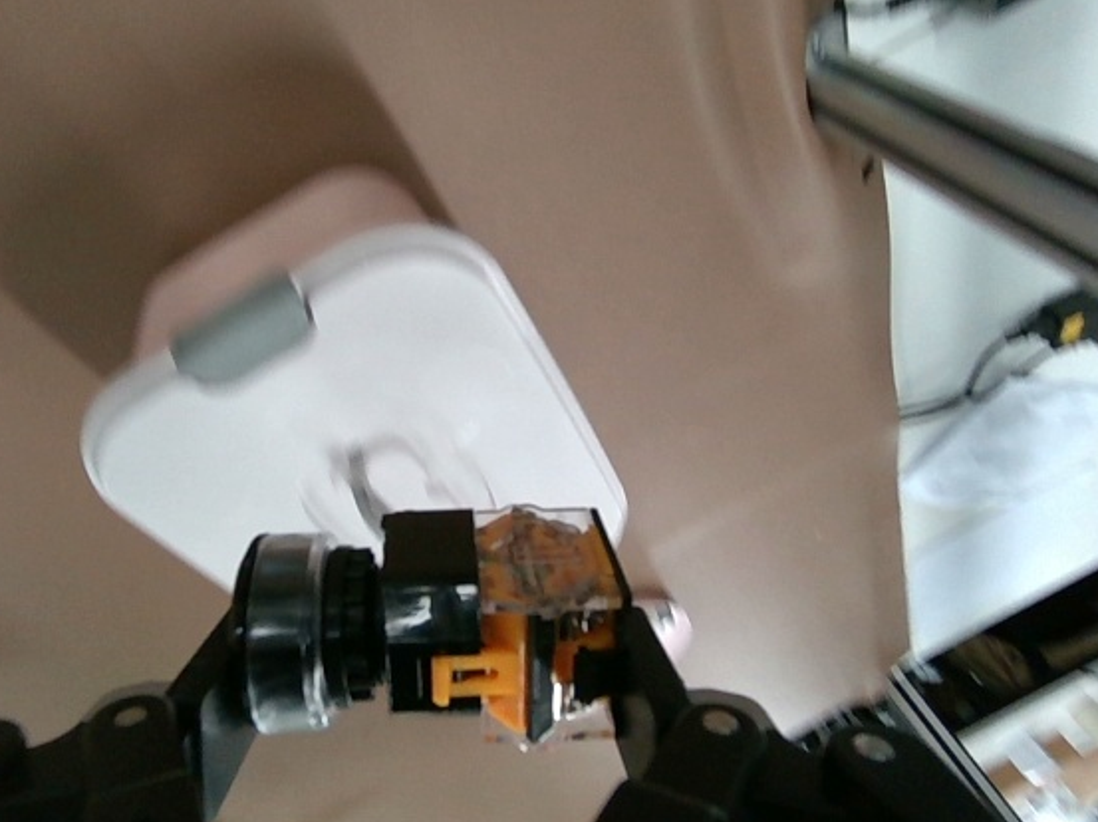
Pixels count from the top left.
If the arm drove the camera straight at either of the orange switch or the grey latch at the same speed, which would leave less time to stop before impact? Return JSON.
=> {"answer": "the orange switch"}
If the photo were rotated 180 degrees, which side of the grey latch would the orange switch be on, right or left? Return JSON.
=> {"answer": "left"}
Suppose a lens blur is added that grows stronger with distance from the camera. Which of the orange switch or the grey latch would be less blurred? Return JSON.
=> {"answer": "the orange switch"}
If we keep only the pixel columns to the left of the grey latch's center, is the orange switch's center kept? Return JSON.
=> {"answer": "no"}
